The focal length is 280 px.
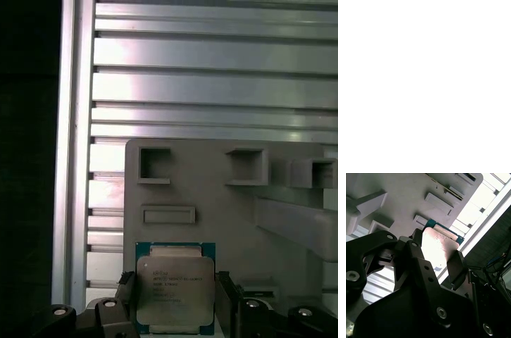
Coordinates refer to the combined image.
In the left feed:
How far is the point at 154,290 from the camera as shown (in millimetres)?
151

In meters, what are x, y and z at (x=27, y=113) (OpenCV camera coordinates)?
(-0.575, -0.228, 1.111)

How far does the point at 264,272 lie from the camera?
30.4 cm

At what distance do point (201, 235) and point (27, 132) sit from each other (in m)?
1.035

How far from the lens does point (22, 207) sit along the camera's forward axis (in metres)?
1.102

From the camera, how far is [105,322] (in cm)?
9.4

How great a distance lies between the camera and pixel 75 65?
1.008 ft

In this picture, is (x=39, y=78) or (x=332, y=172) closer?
(x=332, y=172)

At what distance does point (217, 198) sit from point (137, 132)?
4.46 inches

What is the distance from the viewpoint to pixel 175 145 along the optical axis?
1.002ft

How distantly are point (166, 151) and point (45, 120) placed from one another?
0.966 metres

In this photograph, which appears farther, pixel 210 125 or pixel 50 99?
pixel 50 99

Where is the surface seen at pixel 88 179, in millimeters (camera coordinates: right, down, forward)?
(-89, 11, 307)

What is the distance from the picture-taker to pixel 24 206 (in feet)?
3.616

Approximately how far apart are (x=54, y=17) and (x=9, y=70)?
0.926 ft

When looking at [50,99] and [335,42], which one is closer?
[335,42]

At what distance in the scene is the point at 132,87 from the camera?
1.017 feet
